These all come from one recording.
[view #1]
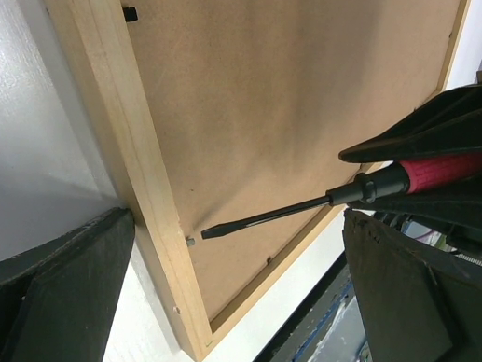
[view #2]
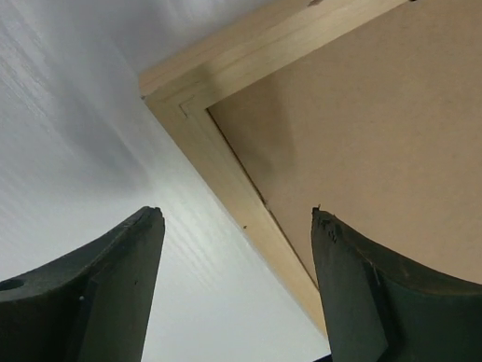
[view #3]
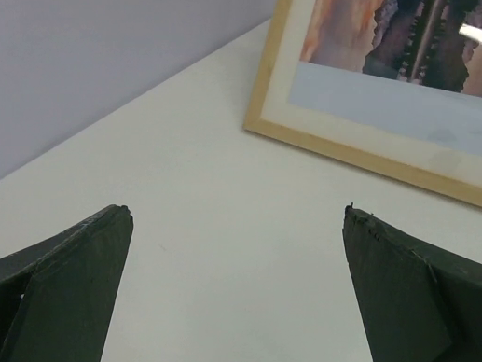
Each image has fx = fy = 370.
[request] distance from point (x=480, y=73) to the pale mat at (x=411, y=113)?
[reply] The estimated distance from the pale mat at (x=411, y=113) to point (x=480, y=73) is 0.084 m.
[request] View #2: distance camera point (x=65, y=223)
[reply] Point (x=65, y=223) is at a depth of 0.160 m.
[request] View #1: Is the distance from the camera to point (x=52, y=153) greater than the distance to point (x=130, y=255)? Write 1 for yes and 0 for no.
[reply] 0
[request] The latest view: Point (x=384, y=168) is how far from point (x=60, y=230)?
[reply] In the real scene, point (x=60, y=230) and point (x=384, y=168) are separated by 0.426 m, point to point.
